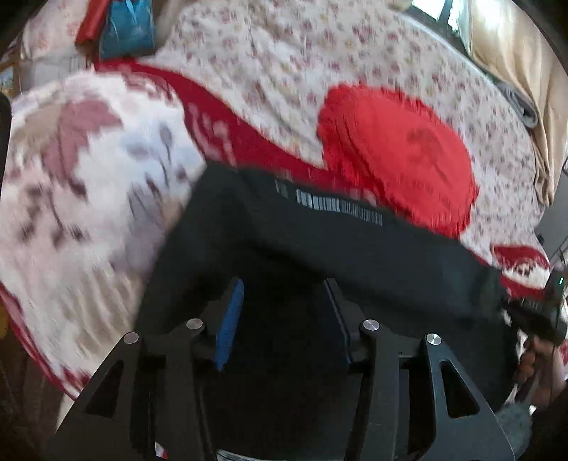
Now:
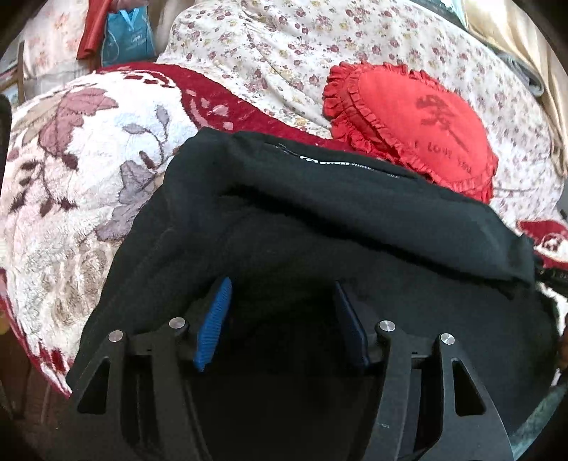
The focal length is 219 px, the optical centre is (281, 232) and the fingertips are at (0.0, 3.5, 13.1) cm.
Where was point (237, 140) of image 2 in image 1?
[243, 182]
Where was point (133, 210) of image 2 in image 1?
[145, 243]
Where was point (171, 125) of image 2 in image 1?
[174, 148]
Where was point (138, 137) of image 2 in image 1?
[144, 162]
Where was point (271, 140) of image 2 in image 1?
[271, 180]
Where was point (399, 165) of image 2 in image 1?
[384, 202]
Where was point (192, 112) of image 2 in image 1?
[194, 133]
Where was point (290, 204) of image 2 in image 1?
[287, 255]
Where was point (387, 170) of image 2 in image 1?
[373, 213]
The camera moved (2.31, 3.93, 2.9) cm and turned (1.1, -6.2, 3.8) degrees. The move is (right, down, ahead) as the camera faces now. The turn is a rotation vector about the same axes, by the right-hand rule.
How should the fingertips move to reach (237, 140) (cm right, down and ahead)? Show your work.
Same point in image 1: (243, 182)
Lens distortion: too large to triangulate
Depth ≈ 17.7 cm
Right of the camera ≈ -3.8 cm
Down from the camera ≈ -8.0 cm
From the fingertips = (right, down, depth) - fingertips = (-3.8, -8.0, 17.7) - (0.0, 3.5, 13.1) = (-3.8, -11.5, 4.6) cm
Between the fingers? no
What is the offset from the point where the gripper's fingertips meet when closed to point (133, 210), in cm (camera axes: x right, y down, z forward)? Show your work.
Same point in image 1: (145, 243)
Lens distortion: too large to triangulate
Depth ≈ 15.4 cm
Right of the camera ≈ -12.5 cm
Down from the camera ≈ -1.8 cm
From the fingertips = (right, down, depth) - fingertips = (-12.5, -1.8, 15.4) - (0.0, 3.5, 13.1) = (-12.5, -5.3, 2.3) cm
Between the fingers? no
